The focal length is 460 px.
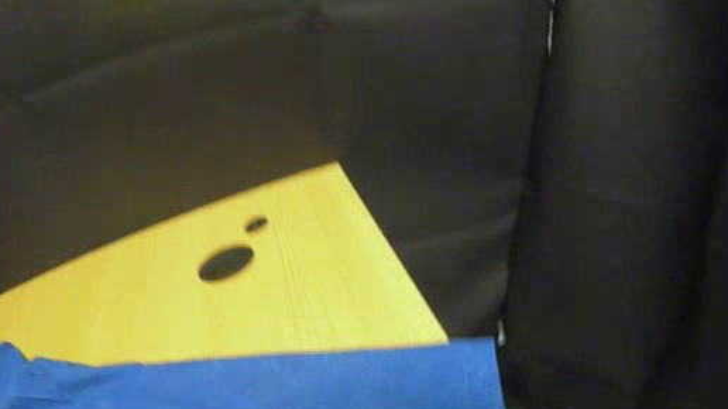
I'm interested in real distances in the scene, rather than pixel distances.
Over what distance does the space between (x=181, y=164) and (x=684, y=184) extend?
549 millimetres

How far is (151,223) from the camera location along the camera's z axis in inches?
19.95

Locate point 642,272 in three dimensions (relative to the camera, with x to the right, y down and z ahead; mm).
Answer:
(323, 76, 449)

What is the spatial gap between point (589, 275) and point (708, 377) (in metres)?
0.213

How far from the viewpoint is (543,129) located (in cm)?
56.0

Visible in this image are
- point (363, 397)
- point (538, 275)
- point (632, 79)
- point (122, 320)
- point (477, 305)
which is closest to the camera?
point (363, 397)

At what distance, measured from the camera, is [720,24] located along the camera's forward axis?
0.314 m

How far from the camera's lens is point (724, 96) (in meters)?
0.333

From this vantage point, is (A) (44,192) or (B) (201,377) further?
(A) (44,192)

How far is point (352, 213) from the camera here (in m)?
0.427

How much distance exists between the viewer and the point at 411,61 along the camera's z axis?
0.504 m

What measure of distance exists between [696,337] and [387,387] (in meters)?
0.400

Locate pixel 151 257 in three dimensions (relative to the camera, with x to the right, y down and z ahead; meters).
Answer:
(-0.222, 0.051, 0.433)

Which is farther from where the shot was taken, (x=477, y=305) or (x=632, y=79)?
(x=477, y=305)

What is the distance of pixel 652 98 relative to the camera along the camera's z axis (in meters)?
0.413

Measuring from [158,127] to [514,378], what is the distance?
687mm

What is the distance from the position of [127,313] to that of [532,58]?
56.0 centimetres

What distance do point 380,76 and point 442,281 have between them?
1.161 feet

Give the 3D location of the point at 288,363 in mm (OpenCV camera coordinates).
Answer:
(-47, 104, 249)

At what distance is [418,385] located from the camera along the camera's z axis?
0.712ft

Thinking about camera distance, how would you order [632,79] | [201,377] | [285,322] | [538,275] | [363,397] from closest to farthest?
[363,397], [201,377], [285,322], [632,79], [538,275]

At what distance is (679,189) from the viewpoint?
1.322 feet

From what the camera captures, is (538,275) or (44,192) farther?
(538,275)
